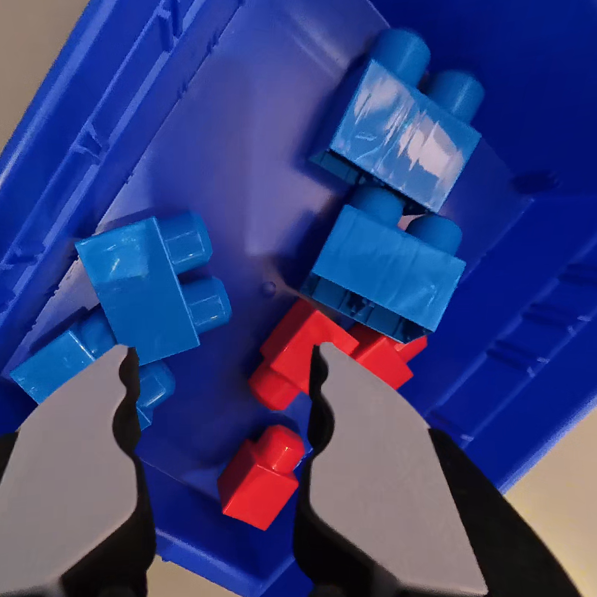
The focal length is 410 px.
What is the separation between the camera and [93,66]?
11.5 cm

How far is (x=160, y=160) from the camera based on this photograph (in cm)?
20.7

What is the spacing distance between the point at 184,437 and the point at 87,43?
19.8cm

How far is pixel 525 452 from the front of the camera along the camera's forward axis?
178mm

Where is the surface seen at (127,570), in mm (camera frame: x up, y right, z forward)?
(-47, -30, 61)

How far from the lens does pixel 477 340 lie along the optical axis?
231 mm

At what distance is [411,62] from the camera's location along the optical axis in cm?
20.9

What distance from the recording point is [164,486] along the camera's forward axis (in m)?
0.226

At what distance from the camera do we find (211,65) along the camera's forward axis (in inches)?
8.16

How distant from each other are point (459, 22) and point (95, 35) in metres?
0.160

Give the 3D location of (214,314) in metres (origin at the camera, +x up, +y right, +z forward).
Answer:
(-0.009, -0.043, 0.199)

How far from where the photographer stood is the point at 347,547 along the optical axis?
0.063 metres

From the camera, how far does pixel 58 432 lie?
7.9 centimetres

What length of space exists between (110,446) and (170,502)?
0.170 meters

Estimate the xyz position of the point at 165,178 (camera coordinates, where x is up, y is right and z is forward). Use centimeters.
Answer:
(5.8, -6.8, 20.9)
